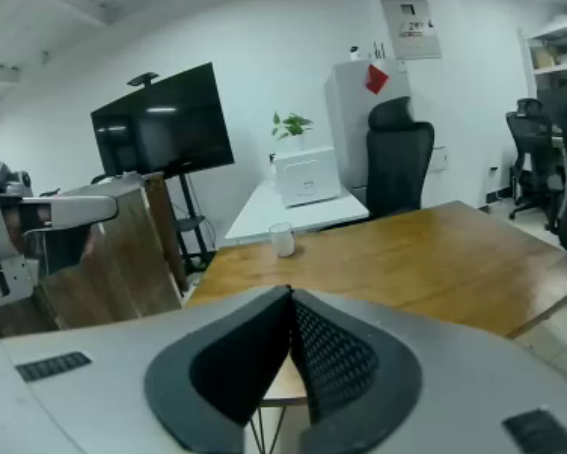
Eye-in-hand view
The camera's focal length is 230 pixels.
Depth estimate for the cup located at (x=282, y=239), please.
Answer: The estimated depth of the cup located at (x=282, y=239) from the camera is 0.732 metres.
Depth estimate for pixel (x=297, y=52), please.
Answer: The estimated depth of pixel (x=297, y=52) from the camera is 1.587 metres.
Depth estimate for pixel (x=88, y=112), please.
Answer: The estimated depth of pixel (x=88, y=112) from the camera is 1.813 metres.
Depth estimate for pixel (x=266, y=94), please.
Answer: The estimated depth of pixel (x=266, y=94) from the camera is 1.746 metres.
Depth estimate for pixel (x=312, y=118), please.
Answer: The estimated depth of pixel (x=312, y=118) from the camera is 1.811 metres.
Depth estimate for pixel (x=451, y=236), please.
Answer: The estimated depth of pixel (x=451, y=236) from the camera is 0.625 metres.
